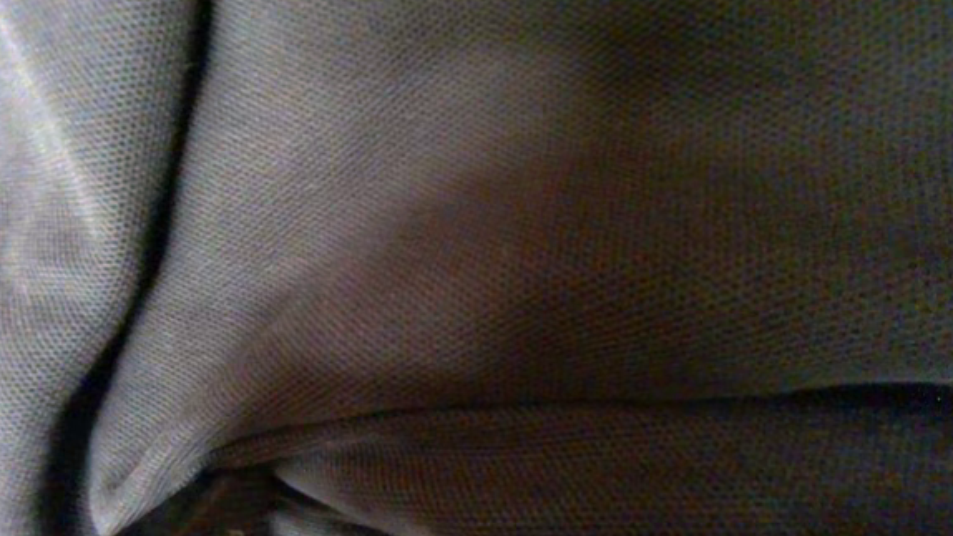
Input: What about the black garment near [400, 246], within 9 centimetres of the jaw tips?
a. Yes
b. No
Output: a
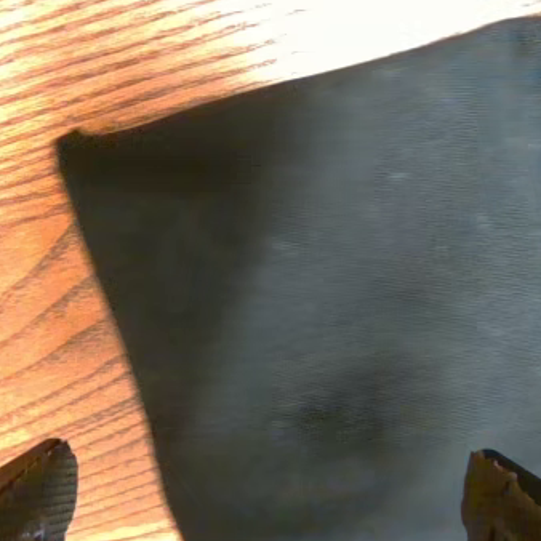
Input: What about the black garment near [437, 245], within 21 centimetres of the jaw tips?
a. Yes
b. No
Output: a
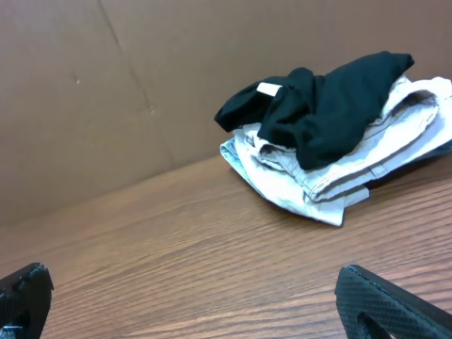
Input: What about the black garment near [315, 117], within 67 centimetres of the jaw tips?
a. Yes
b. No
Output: a
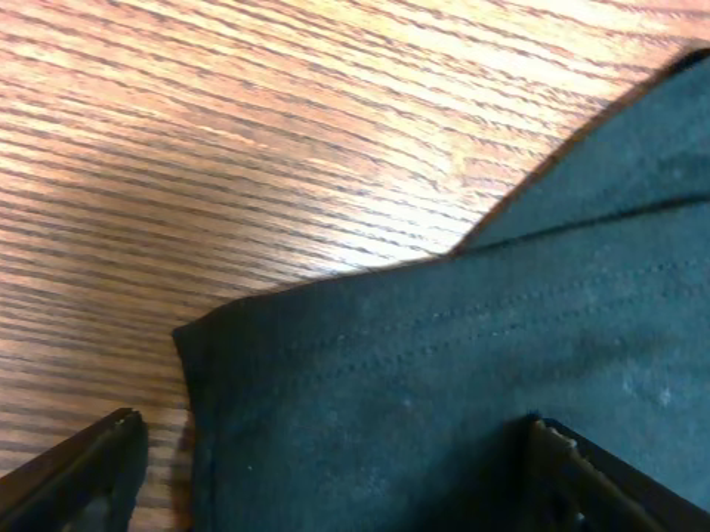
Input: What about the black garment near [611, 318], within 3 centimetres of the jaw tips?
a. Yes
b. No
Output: b
